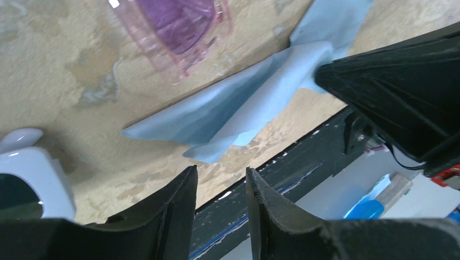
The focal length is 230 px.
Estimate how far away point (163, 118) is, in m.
0.135
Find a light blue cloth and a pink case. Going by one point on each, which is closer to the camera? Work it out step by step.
Light blue cloth: pixel (217, 119), depth ≈ 16.3 cm
Pink case: pixel (174, 27), depth ≈ 11.5 cm
Compare the depths: 11.5 < 16.3
Answer: pink case
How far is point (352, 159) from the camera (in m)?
0.342
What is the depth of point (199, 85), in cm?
14.2
